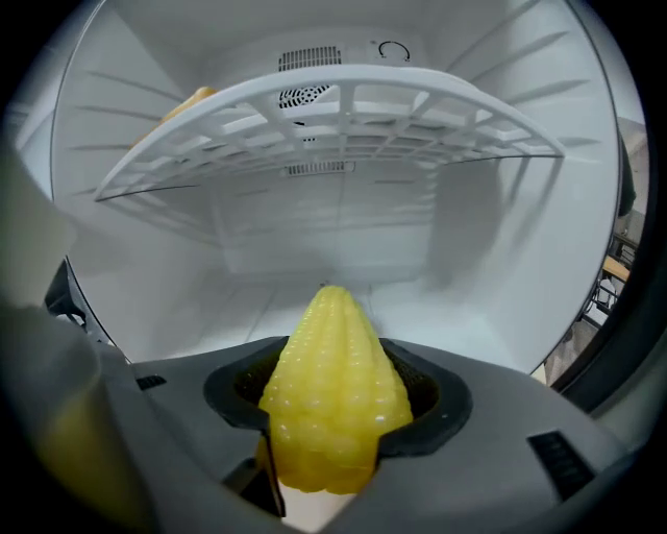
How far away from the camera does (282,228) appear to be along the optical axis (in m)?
0.22

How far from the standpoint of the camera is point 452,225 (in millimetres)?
164

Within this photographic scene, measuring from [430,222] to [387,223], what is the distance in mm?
65

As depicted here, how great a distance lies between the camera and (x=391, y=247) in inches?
8.75

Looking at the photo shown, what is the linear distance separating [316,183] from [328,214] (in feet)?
0.15

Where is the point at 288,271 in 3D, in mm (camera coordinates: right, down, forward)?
(-72, 12, 239)

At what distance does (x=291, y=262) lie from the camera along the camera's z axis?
0.777ft

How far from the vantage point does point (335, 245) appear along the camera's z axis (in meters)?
0.23

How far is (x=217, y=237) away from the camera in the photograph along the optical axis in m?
0.22

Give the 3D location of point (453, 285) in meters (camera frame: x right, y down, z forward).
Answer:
(0.147, 0.026, 0.166)

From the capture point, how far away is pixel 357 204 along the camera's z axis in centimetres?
20.4

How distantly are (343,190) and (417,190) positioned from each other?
0.337 ft

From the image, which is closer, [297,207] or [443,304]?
[443,304]

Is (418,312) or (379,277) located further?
(379,277)

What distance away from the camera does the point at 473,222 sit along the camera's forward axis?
130 millimetres

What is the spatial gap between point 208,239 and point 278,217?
0.390 feet

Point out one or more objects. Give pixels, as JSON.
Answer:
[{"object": "yellow corn cob", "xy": [331, 365]}]

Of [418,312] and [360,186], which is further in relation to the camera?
[360,186]
